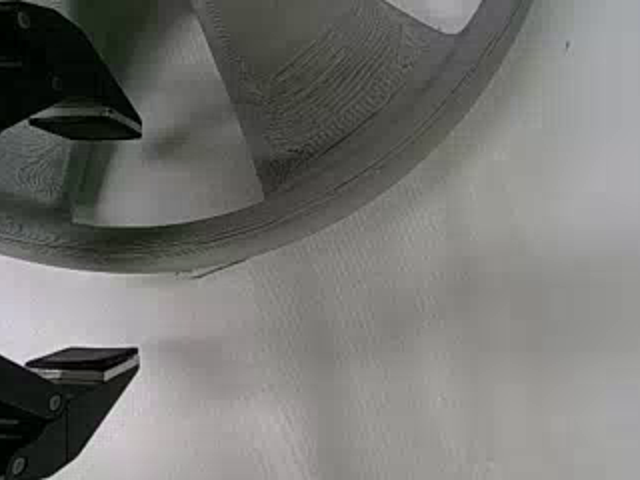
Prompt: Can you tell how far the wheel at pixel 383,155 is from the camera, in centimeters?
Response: Roughly 13.9 centimeters

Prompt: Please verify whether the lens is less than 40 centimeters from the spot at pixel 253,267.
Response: Yes

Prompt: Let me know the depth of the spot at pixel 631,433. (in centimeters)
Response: Roughly 18.0 centimeters

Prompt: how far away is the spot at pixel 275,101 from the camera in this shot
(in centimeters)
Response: Roughly 16.4 centimeters

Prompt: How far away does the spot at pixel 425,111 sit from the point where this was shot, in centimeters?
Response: Roughly 14.0 centimeters

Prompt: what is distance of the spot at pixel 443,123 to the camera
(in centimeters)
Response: Roughly 14.1 centimeters

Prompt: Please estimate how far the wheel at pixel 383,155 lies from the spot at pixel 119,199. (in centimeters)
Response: Roughly 11.1 centimeters

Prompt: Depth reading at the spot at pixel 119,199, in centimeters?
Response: Roughly 17.9 centimeters

